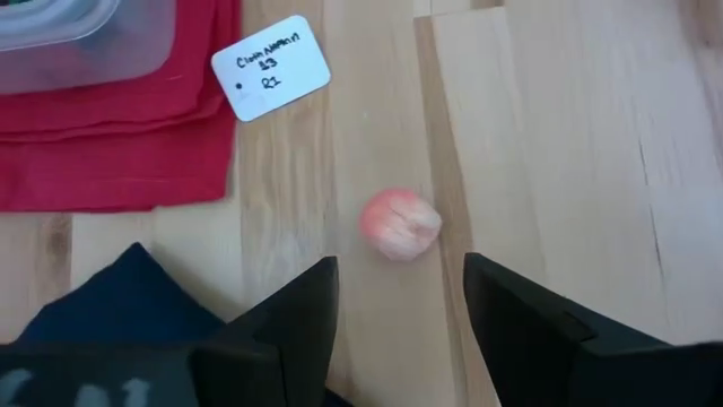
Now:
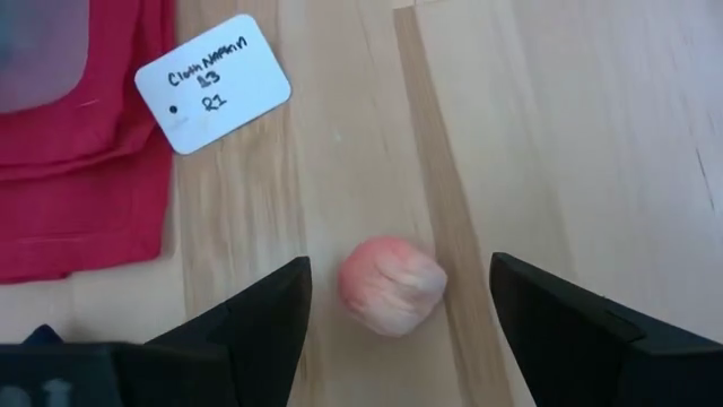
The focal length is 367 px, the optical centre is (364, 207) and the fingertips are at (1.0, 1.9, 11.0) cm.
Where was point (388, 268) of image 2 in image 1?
[399, 210]
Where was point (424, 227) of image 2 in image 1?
[427, 187]
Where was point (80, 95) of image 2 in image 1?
[167, 71]
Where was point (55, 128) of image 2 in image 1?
[149, 95]
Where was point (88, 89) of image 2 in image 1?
[174, 67]
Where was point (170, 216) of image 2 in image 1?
[231, 168]
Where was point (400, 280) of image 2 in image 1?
[407, 219]
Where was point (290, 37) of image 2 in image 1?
[333, 35]
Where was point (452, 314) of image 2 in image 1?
[443, 249]
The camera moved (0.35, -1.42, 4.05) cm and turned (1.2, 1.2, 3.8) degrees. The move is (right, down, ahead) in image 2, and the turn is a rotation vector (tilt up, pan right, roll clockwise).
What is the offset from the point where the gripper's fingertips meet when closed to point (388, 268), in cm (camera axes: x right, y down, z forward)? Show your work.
In image 1: (399, 210)
Lens distortion: small
With the camera's turn undone = (399, 210) rotated by (-1.2, -1.2, -3.8) degrees = (392, 216)
Disparity in y = 216 - 268 = -52 px
Pixels from centre = 216 - 207 = 9 px
Depth = (focal length * move down - pixels from centre * move ahead) / disparity = (367 * (-1.42) - 9 * 4.05) / (-52) = (-521.14 - 36.45) / (-52) = -557.59 / (-52) = 10.7 cm
Right of the camera = (x - centre x) * depth / focal length = (388 - 364) * 10.7 / 367 = 0.7 cm
Down from the camera = (y - centre y) * depth / focal length = (268 - 207) * 10.7 / 367 = 1.8 cm
Offset = (right, down, depth) - fingertips = (0.7, 1.8, 10.7) - (1.0, 1.9, 11.0) = (-0.3, -0.1, -0.3) cm
Between the fingers? yes
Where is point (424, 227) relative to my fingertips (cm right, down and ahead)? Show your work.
In image 1: (427, 187)
Lens distortion: small
With the camera's turn undone = (427, 187) rotated by (-1.2, -1.2, -3.8) degrees = (418, 191)
Disparity in y = 191 - 227 = -36 px
Pixels from centre = 191 - 207 = -16 px
Depth = (focal length * move down - pixels from centre * move ahead) / disparity = (367 * (-1.42) - (-16) * 4.05) / (-36) = (-521.14 - (-64.8)) / (-36) = -456.34 / (-36) = 12.7 cm
Right of the camera = (x - centre x) * depth / focal length = (424 - 364) * 12.7 / 367 = 2.1 cm
Down from the camera = (y - centre y) * depth / focal length = (227 - 207) * 12.7 / 367 = 0.7 cm
Offset = (right, down, depth) - fingertips = (2.1, 0.7, 12.7) - (1.0, 1.9, 11.0) = (1.1, -1.2, 1.7) cm
Between the fingers? no
